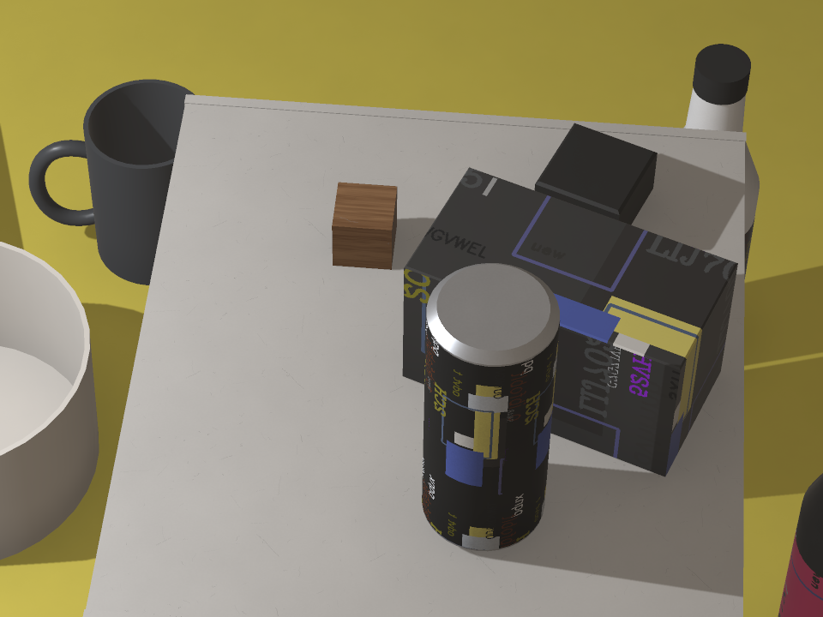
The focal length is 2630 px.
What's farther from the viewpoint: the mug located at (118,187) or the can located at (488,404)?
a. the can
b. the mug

b

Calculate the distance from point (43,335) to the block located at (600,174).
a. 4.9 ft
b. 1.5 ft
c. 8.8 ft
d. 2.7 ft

b

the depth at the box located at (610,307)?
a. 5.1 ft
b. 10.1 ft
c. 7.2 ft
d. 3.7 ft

d

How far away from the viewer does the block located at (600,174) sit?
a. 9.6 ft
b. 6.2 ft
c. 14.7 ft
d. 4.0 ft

d

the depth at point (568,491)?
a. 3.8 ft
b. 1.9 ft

a

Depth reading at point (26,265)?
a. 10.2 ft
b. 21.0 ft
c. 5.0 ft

c

